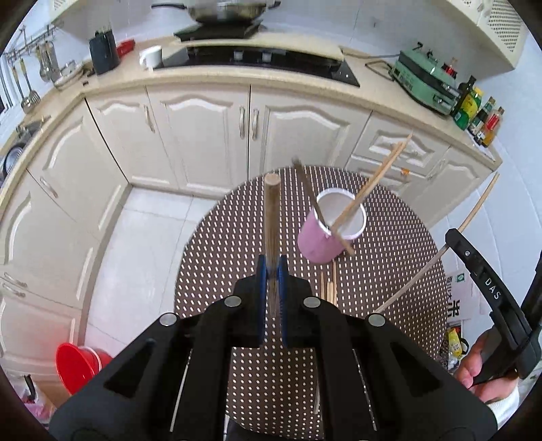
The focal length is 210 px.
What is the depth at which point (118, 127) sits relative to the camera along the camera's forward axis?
71.4cm

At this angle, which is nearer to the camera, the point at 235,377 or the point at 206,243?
the point at 235,377

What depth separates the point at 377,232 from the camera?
0.39 metres

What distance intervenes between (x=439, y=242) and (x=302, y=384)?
1271 mm

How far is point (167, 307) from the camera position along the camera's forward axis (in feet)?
2.81

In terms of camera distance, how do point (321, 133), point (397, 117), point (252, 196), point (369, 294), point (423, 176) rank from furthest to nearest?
point (423, 176) > point (321, 133) > point (397, 117) > point (252, 196) > point (369, 294)

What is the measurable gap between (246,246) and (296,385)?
0.25 meters

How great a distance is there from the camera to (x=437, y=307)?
30.4 centimetres

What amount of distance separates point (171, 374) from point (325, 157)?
822mm

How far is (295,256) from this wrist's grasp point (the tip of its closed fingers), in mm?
226

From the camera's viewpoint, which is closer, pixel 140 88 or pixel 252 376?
pixel 252 376

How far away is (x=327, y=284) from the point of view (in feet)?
1.06

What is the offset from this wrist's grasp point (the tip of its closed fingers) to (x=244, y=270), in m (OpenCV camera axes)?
(-0.046, 0.064, 0.199)

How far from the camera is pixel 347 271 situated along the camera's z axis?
342mm

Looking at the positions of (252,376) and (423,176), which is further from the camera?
(423,176)

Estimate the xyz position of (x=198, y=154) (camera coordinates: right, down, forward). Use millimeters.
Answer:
(-321, -240, 854)

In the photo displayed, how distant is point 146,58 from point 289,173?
700 mm

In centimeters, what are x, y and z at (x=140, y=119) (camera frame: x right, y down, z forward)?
(-54.7, -37.3, 68.4)

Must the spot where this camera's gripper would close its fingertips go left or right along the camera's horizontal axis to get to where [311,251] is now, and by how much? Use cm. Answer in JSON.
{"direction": "right", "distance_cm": 6.2}

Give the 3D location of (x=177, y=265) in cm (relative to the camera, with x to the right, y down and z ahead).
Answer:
(-48.8, 28.7, 97.6)

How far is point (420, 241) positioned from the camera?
38.5 cm

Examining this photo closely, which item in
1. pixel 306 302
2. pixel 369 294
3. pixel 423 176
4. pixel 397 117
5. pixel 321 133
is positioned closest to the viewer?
pixel 306 302

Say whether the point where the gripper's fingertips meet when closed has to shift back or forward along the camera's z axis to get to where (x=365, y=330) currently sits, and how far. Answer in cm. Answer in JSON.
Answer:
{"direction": "back", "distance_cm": 7.2}

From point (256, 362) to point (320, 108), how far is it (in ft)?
2.22

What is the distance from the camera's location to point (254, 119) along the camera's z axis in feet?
2.21

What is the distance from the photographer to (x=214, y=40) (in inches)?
20.47

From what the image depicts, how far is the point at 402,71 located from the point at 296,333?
1.03m
